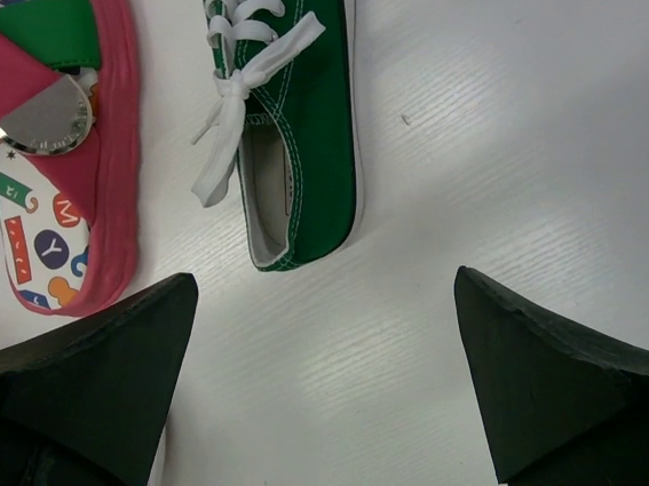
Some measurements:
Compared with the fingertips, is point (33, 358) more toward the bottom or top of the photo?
bottom
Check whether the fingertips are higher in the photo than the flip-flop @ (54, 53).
nope
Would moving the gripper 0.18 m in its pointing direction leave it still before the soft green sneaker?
nope
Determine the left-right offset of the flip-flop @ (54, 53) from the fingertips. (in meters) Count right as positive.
-0.157
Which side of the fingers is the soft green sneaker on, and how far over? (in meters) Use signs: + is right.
-0.023
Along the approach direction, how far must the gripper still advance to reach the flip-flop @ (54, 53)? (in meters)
0.158
